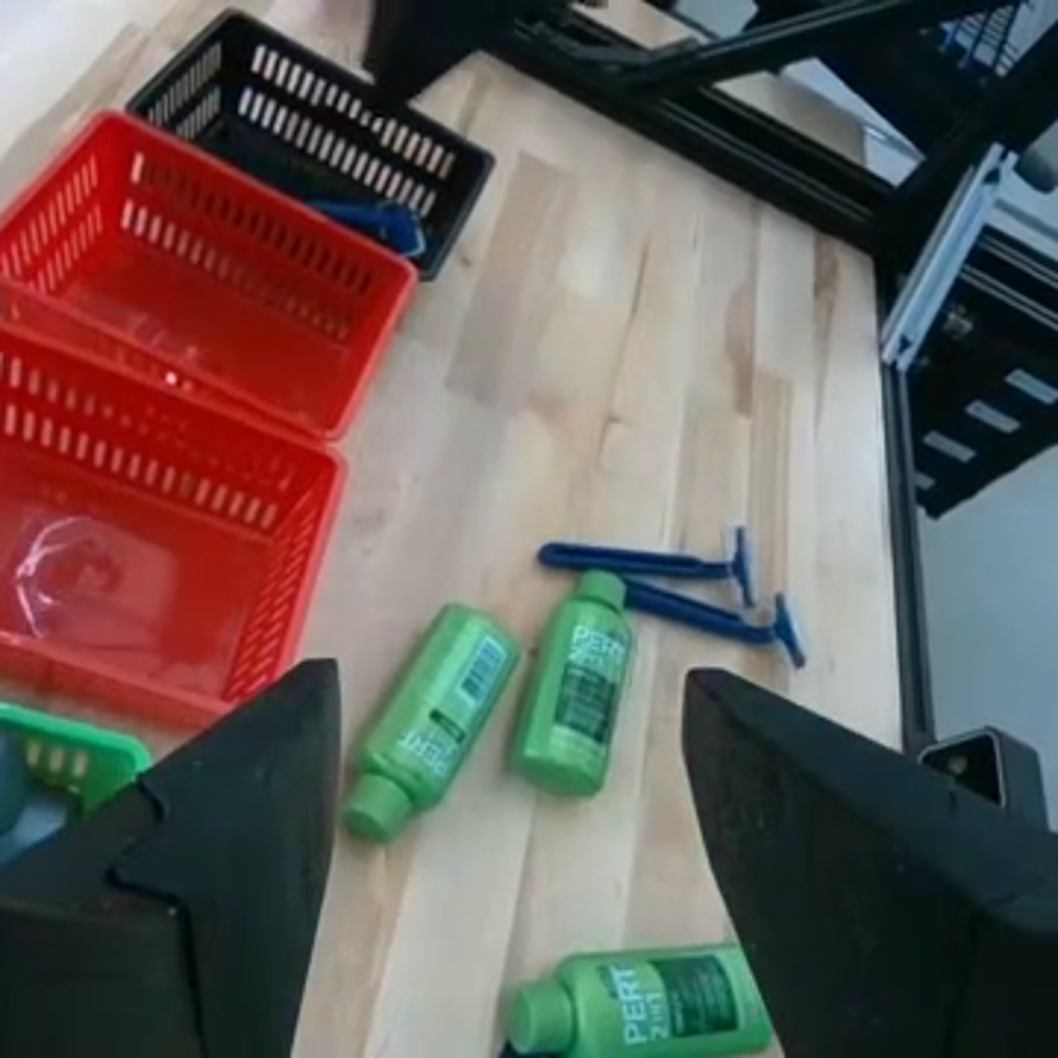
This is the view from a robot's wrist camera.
To find the green basket located at <83, 759> in a copy of this photo rotated 180 degrees, should you look on the left or right?
right
To set a sponge in the opposite half of the image from the part of the green basket located at <83, 759>, should the robot put it in the left or right half?
right
A person stands in front of the camera, facing it. Which of their hands, left or right, is nearer to the black basket located at <248, 92>?
right
